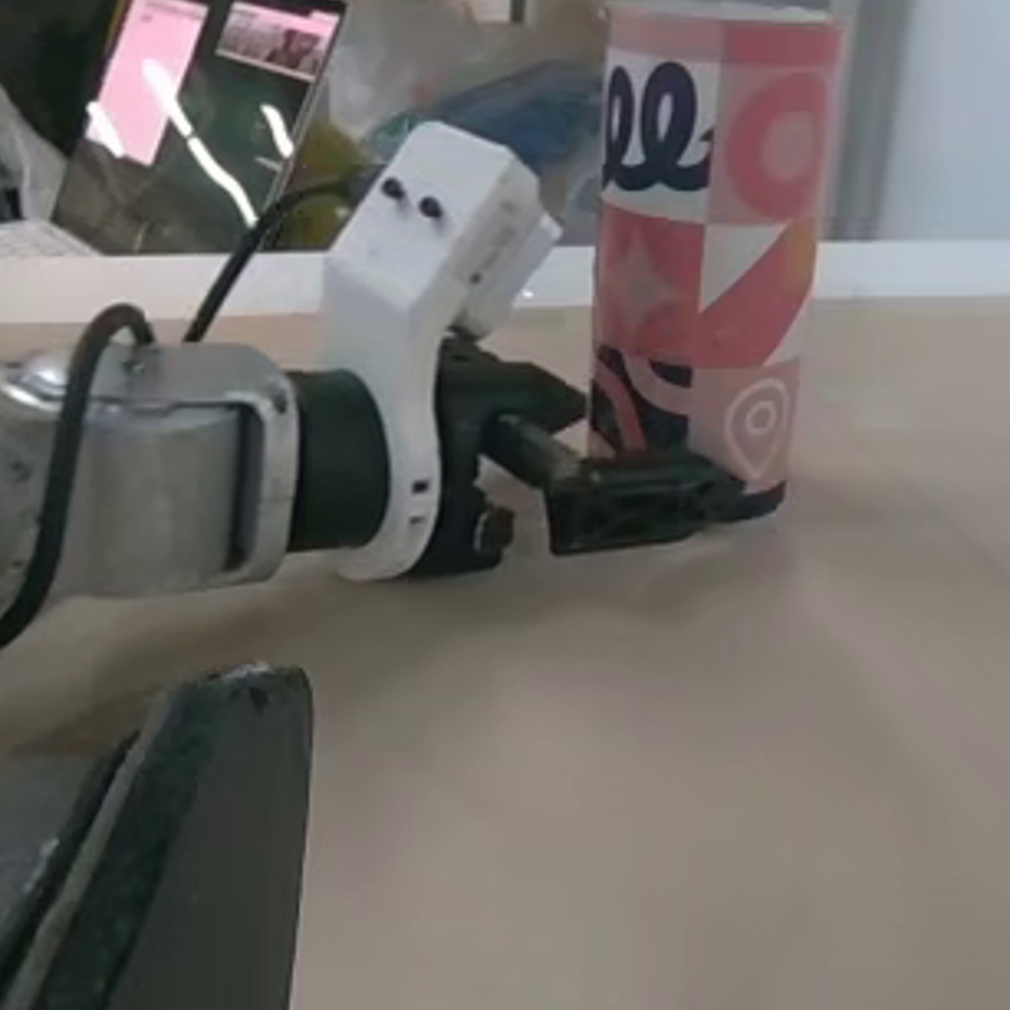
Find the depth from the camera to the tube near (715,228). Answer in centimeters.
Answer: 37.1
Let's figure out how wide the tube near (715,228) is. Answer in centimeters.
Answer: 6.5
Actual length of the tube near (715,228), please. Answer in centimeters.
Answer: 12.6
